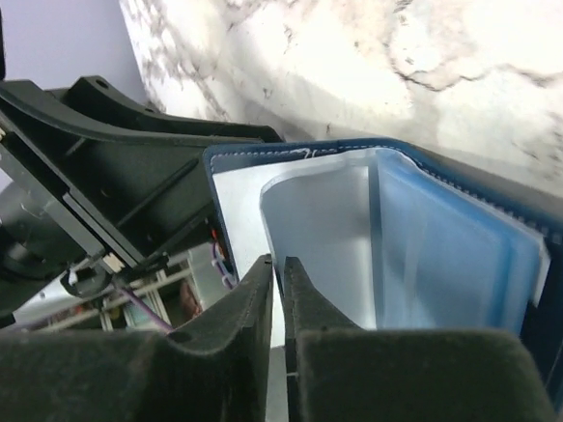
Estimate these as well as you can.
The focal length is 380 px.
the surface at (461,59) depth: 0.10 m
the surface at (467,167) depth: 0.11 m
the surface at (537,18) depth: 0.08 m
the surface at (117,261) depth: 0.19 m
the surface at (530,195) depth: 0.10 m
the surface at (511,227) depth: 0.09 m
